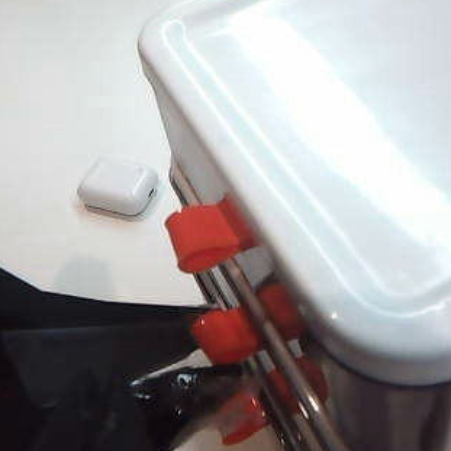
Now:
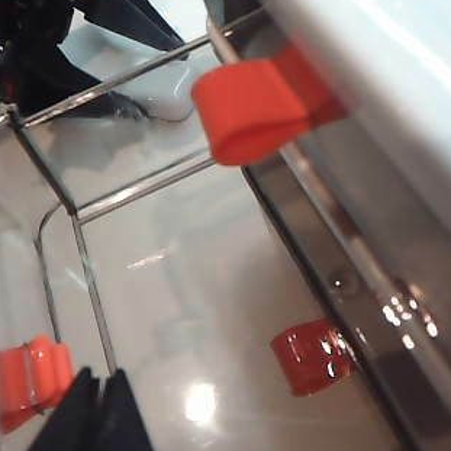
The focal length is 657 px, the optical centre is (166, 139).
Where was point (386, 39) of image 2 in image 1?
[283, 214]
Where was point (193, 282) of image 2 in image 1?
hidden
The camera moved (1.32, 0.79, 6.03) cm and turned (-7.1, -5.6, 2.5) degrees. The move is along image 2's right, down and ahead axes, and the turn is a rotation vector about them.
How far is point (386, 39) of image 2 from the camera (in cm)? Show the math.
Same point in image 1: (283, 214)
Lens distortion: small
With the camera's turn undone = (283, 214) rotated by (7.1, 5.6, -2.5) degrees = (351, 126)
Shift in y = 126 - 39 = 87 px
Pixels from centre = 126 - 139 = -13 px
Depth = (focal length * move down - pixels from centre * move ahead) / shift = (657 * 0.79 - (-13) * 6.03) / 87 = (519.03 - (-78.39)) / 87 = 597.42 / 87 = 6.9 cm
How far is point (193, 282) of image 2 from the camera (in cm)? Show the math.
Same point in image 1: hidden, so can't triangulate
Estimated depth ≈ 34.1 cm
